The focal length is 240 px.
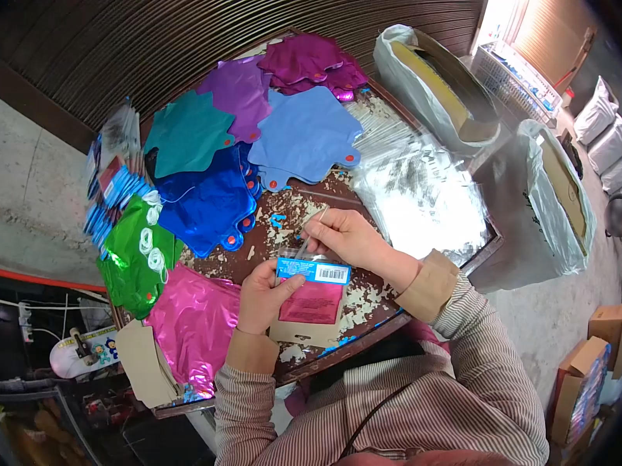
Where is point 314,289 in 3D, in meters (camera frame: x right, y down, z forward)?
(0.005, 0.087, 0.367)

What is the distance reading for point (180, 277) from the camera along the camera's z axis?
0.43 metres

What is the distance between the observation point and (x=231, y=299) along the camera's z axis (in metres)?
0.40

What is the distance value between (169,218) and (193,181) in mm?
101

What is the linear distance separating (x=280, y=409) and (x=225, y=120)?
72.2 centimetres

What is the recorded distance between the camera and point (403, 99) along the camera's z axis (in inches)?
26.23

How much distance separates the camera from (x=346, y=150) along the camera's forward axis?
1.423 feet

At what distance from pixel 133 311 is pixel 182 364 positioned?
189mm

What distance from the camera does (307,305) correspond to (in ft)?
1.22

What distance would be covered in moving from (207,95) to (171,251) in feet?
1.43

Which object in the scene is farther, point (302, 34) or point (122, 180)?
point (302, 34)

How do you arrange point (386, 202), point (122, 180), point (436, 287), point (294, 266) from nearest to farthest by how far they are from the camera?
point (436, 287)
point (294, 266)
point (386, 202)
point (122, 180)

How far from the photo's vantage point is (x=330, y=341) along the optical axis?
1.237 feet

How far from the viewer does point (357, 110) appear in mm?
471

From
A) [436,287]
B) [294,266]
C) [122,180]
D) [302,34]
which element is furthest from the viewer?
[302,34]

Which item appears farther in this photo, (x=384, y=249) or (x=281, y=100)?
(x=281, y=100)

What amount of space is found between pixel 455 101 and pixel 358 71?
333mm

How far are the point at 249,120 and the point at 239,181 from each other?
0.16 meters

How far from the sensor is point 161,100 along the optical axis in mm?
599

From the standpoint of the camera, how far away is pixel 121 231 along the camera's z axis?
0.45 metres

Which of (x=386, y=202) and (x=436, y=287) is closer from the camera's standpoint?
(x=436, y=287)

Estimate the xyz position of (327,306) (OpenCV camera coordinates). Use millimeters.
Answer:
(27, 118, 372)

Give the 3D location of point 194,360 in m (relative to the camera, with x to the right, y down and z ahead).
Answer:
(-0.219, 0.247, 0.374)
